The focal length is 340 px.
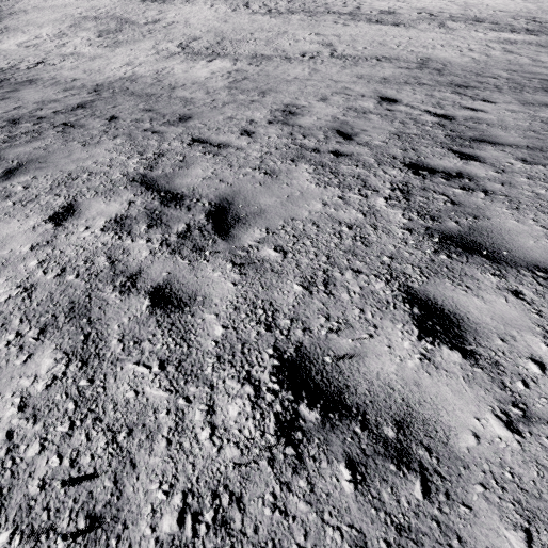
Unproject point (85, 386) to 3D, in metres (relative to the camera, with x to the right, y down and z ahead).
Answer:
(-1.12, 0.66, 2.08)

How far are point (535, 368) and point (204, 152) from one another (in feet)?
17.9

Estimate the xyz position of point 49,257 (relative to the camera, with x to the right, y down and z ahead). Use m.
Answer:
(-2.15, -0.17, 3.28)

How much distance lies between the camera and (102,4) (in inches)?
1873

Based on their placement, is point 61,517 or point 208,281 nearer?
point 61,517

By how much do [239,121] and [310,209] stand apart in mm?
5118

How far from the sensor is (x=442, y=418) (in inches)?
72.3

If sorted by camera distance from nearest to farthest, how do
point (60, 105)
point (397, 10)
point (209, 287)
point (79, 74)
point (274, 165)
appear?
point (209, 287)
point (274, 165)
point (60, 105)
point (79, 74)
point (397, 10)

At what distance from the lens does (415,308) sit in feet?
8.23

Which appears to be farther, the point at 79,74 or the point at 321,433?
the point at 79,74

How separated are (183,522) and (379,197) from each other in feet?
12.0

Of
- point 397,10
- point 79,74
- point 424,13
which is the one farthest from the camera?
point 397,10

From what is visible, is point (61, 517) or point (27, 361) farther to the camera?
point (27, 361)

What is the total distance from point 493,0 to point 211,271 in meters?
45.1

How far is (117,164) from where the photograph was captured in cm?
550

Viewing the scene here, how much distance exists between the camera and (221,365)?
2163mm

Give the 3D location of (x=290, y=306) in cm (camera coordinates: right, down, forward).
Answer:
(12, 24, 257)

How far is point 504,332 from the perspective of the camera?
2293 millimetres

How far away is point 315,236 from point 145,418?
2196 mm

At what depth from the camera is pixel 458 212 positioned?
372 cm

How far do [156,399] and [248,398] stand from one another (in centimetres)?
53

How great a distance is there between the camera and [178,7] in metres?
40.3

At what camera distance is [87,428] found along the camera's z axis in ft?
6.15
